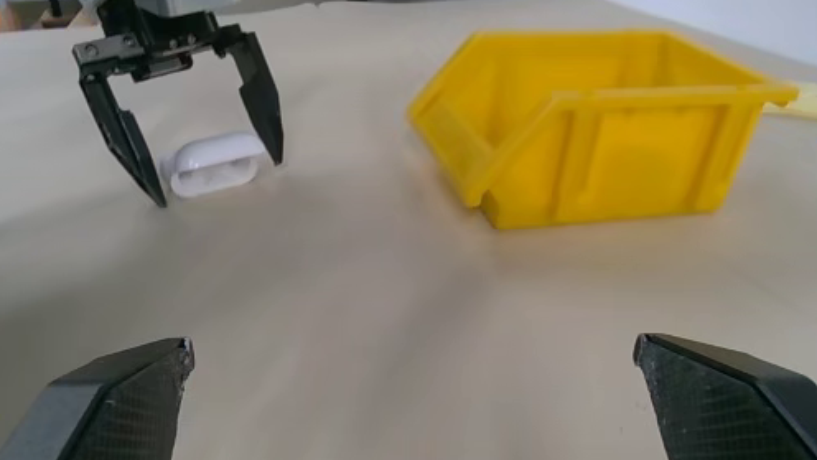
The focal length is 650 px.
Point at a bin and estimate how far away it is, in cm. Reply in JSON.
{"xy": [549, 127], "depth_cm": 31.8}
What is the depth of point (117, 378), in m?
0.077
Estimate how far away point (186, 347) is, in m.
0.103
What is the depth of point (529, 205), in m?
0.353
